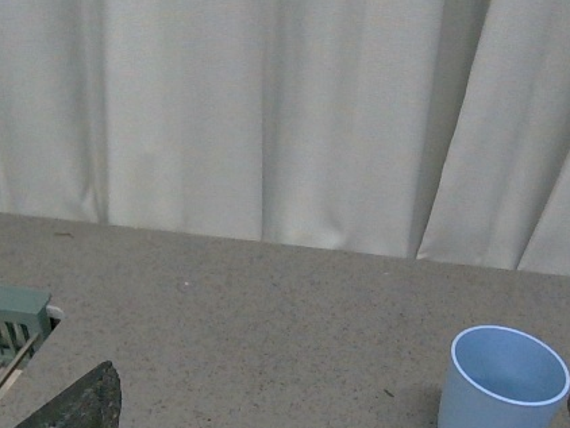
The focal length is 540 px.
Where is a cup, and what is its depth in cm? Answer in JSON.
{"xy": [509, 382], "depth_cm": 40.6}
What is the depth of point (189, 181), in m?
0.669
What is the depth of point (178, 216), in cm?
69.9
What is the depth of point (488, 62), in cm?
53.9
